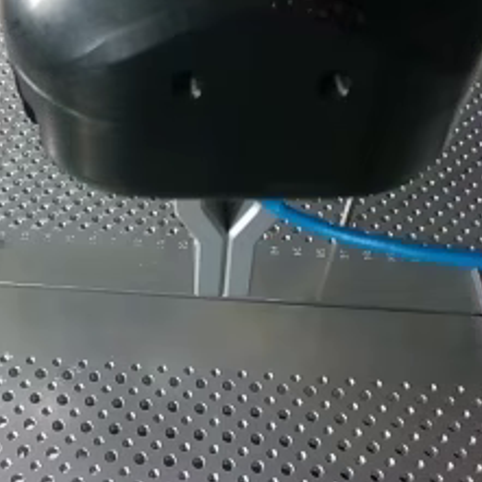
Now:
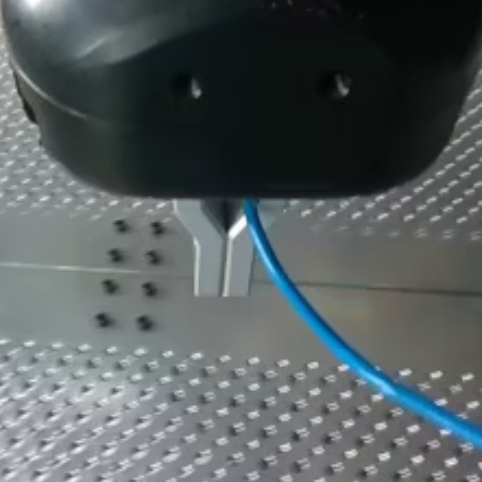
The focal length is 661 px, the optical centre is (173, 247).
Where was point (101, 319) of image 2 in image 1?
out of view
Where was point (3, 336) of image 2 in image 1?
out of view
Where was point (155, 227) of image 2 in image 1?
out of view
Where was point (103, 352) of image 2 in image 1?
out of view
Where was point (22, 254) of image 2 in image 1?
out of view
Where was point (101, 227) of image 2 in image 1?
out of view
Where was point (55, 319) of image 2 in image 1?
out of view
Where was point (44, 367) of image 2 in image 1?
out of view
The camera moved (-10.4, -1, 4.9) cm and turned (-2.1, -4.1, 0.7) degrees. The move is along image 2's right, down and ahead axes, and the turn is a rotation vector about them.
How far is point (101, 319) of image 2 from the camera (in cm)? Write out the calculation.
Match in image 1: out of view, so can't triangulate
Estimated depth ≈ 48.1 cm
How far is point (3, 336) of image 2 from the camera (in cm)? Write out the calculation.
Match in image 1: out of view, so can't triangulate
Estimated depth ≈ 47.9 cm
